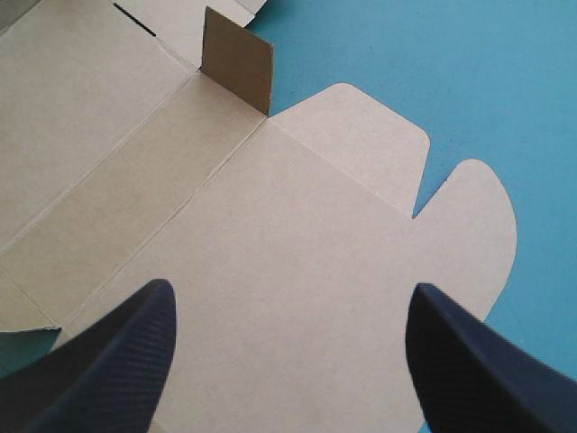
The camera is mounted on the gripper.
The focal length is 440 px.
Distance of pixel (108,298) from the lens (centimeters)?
39.6 cm
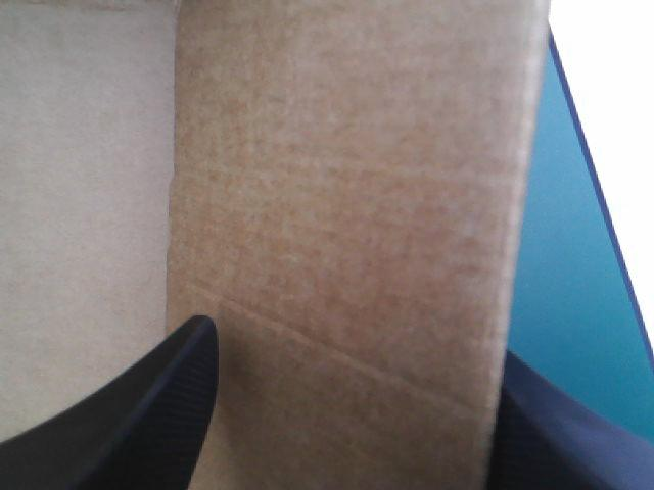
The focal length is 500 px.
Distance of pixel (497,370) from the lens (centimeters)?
8.4 cm
